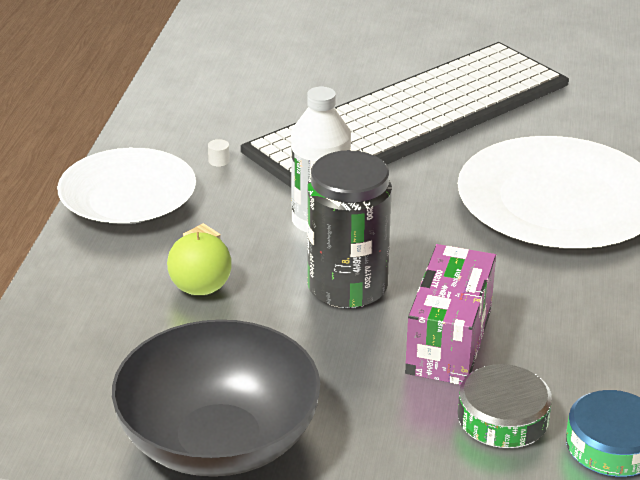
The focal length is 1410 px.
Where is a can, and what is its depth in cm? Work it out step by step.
Pixel: (504, 406)
Edges: (458, 406), (550, 406)
Size in pixels = 550 - 458 = 92 px
Real size ≈ 8.3 cm
Depth = focal length * real size / size in pixels = 1410 * 8.3 / 92 = 127.2 cm
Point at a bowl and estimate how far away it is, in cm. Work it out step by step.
Pixel: (216, 396)
Edges: (112, 398), (318, 398)
Size in pixels = 318 - 112 = 206 px
Real size ≈ 18.4 cm
Depth = focal length * real size / size in pixels = 1410 * 18.4 / 206 = 125.9 cm
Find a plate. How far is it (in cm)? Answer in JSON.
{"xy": [554, 191], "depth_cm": 162.7}
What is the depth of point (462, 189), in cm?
161.0
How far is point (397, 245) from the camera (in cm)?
154.5
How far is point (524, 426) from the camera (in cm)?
126.7
